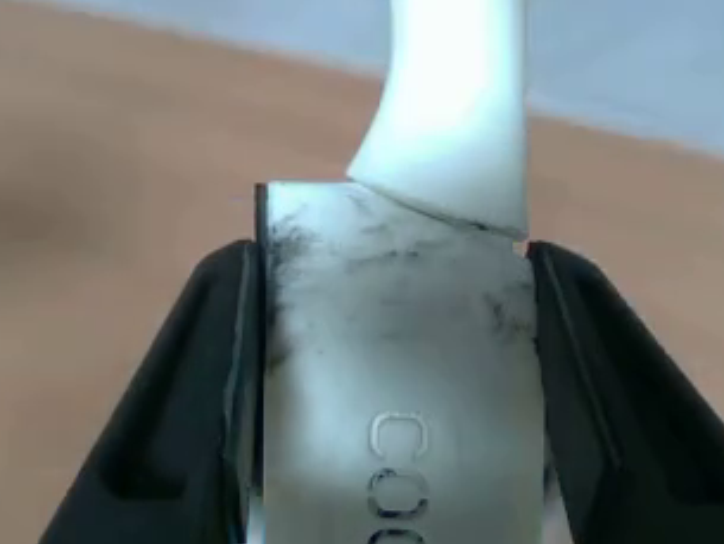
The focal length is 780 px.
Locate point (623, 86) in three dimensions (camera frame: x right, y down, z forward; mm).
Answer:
(217, -154, 656)

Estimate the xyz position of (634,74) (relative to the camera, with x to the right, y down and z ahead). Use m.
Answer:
(0.223, -0.161, 0.644)

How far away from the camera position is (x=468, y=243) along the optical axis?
0.421ft

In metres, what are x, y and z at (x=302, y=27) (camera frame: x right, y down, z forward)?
(-0.061, -0.249, 0.794)

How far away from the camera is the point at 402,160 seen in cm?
13.1

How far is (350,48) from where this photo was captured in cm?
77.8

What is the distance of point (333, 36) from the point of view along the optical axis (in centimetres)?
77.9

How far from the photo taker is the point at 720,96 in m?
0.619

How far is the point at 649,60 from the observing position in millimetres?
631

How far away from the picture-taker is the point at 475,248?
128mm

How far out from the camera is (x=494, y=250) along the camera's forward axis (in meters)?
0.129

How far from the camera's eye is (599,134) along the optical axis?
2.217 feet
